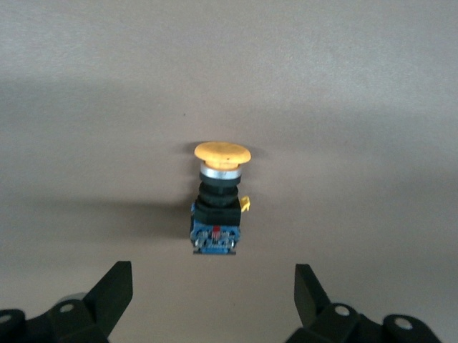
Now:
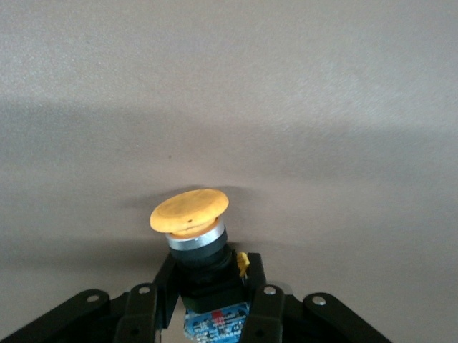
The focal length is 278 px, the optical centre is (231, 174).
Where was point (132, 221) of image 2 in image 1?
[154, 165]
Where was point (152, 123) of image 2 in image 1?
[171, 87]
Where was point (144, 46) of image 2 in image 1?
[165, 25]
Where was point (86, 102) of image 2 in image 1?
[120, 69]
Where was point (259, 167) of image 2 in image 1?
[253, 124]
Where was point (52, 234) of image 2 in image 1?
[92, 174]
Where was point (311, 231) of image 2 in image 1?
[292, 176]
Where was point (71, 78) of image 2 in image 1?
[108, 49]
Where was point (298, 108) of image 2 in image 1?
[285, 78]
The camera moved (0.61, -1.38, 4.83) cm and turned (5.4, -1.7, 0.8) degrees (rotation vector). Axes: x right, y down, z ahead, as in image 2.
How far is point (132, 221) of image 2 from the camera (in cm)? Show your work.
Same point in image 1: (154, 165)
Lens distortion: small
Without the rotation = (154, 165) rotated by (-5.4, 1.7, -0.8) degrees = (163, 192)
Disparity in x = 163 − 132 = 31 px
Pixels from centre = 163 − 231 = -68 px
Depth = (focal length × move right − pixels from centre × move ahead) / disparity = (278 × 0.61 − (-68) × 4.83) / 31 = (169.58 − (-328.44)) / 31 = 498.02 / 31 = 16.1 cm
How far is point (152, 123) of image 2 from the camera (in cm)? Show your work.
Same point in image 1: (171, 87)
Lens distortion: small
Without the rotation = (171, 87) rotated by (-5.4, 1.7, -0.8) degrees = (180, 116)
Disparity in x = 180 − 152 = 28 px
Pixels from centre = 180 − 231 = -51 px
Depth = (focal length × move right − pixels from centre × move ahead) / disparity = (278 × 0.61 − (-51) × 4.83) / 28 = (169.58 − (-246.33)) / 28 = 415.91 / 28 = 14.9 cm
